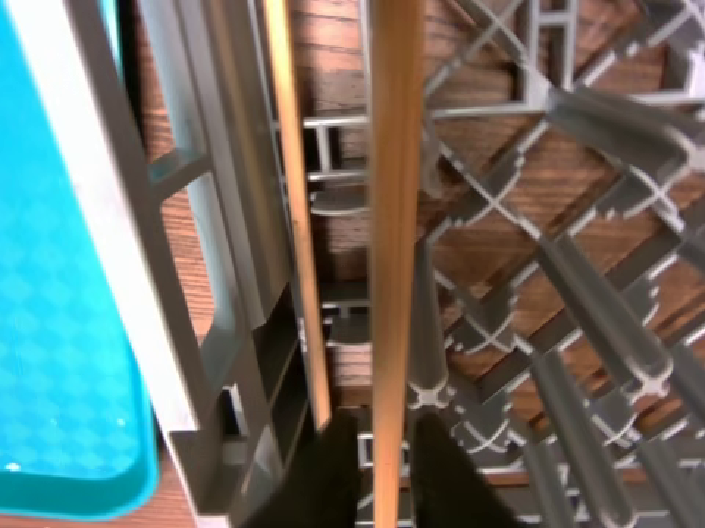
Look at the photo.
Q: How far from the camera would you say the surface at (550,458) is? Round it. Don't use digits.
A: twenty-one centimetres
Q: So how far away from us is the surface at (282,342) in this picture? Round it. Don't use digits.
A: eighteen centimetres
Q: Estimate how far the surface at (550,458) lies from the surface at (517,313) in the physical scene. Round it. Don't use digits.
A: seven centimetres
Q: Say how far the surface at (282,342) is from the surface at (575,121). Round it. Don't use digits.
A: thirteen centimetres
Q: I wonder if the surface at (163,473) is further away from the camera than the surface at (575,121). Answer yes or no.
A: yes
Q: Could you estimate how far the surface at (563,167) is from the camera? Round it. Don't use digits.
A: eighteen centimetres
